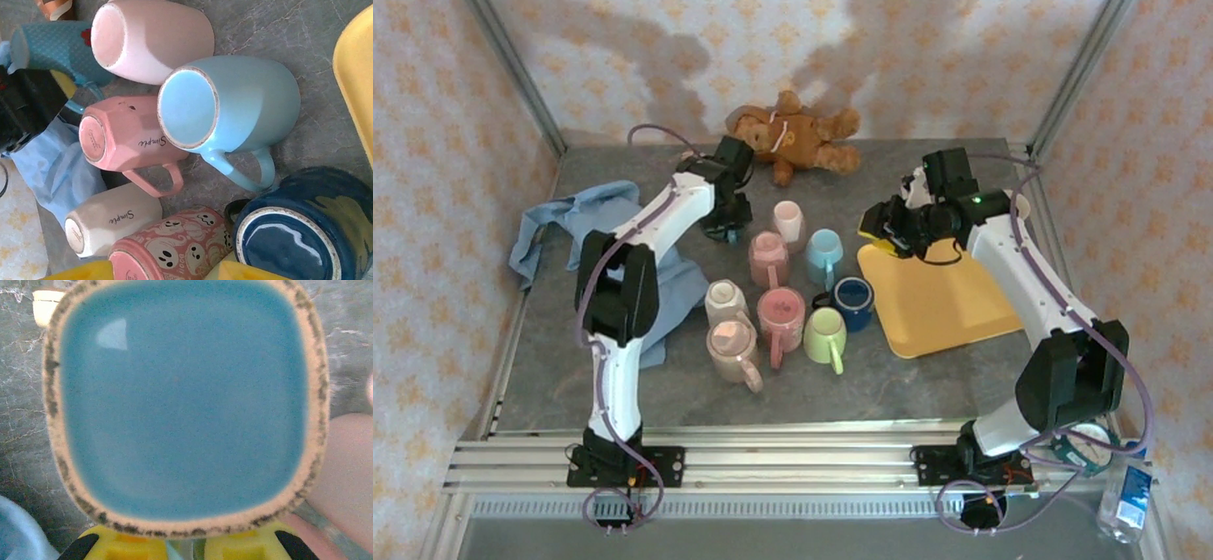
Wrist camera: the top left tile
**Please estimate how far the light blue mug at (229, 101) lies ahead of the gripper tips along its pointing axis.**
117 millimeters

**Along the approach axis, how far is the navy mug at (303, 227) ahead of the jaws?**
75 millimeters

**up or down, end-effector frame, gripper line to the light blue mug at (229, 101), how far**
28 millimeters up

**Estimate the straight-line distance from the gripper tips to the ghost-patterned pink mug at (170, 267).**
169 millimeters

**Estimate the left/right move needed to align the gripper with the navy mug at (303, 227).**
85 millimeters right

